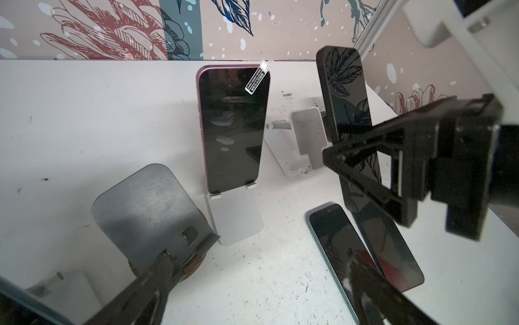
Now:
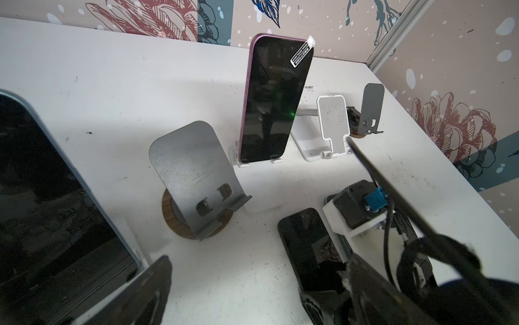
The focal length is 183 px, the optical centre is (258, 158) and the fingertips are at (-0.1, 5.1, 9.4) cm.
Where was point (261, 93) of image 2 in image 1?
[219, 125]
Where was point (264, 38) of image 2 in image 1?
[209, 71]
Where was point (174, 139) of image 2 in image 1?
[122, 191]
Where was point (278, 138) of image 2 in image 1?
[247, 165]
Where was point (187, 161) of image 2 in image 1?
[140, 212]
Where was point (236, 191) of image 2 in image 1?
[203, 231]
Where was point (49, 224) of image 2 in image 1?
out of view
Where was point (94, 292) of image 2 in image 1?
out of view
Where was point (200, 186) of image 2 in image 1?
[158, 236]
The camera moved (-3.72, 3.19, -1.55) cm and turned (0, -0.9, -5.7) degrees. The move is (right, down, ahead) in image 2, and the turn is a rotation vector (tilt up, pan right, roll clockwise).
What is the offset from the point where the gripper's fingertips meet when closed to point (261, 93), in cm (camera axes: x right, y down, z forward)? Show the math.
Match in image 1: (219, 125)
Lens distortion: small
Corrected for the turn = (219, 125) rotated by (0, 0.9, 5.7) degrees = (225, 122)
Shift in x = 225 - 261 = -36 px
Pixels from centre = 225 - 258 = -33 px
Depth = (focal length × move right - pixels from centre × move ahead) / shift = (183 × (-3.72) - (-33) × (-1.55)) / (-36) = (-680.76 - 51.15) / (-36) = -731.91 / (-36) = 20.3 cm
Right of the camera ≈ 0.4 cm
Down from the camera ≈ -6.7 cm
From the fingertips = (right, down, depth) - fingertips = (0.4, -6.7, 20.3) - (-0.1, 5.1, 9.4) = (0.5, -11.8, 10.9) cm
Is that point where the fingertips would close? no
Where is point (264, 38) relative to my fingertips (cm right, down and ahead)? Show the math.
Match in image 1: (209, 71)
Lens distortion: small
Corrected for the turn = (209, 71) rotated by (0, 0.9, 5.7) degrees = (221, 67)
Shift in x = 221 - 264 = -43 px
Pixels from centre = 221 - 258 = -37 px
Depth = (focal length × move right - pixels from centre × move ahead) / shift = (183 × (-3.72) - (-37) × (-1.55)) / (-43) = (-680.76 - 57.35) / (-43) = -738.11 / (-43) = 17.2 cm
Right of the camera ≈ 0.6 cm
Down from the camera ≈ -10.5 cm
From the fingertips = (right, down, depth) - fingertips = (0.6, -10.5, 17.2) - (-0.1, 5.1, 9.4) = (0.7, -15.6, 7.8) cm
Is that point where the fingertips would close? no
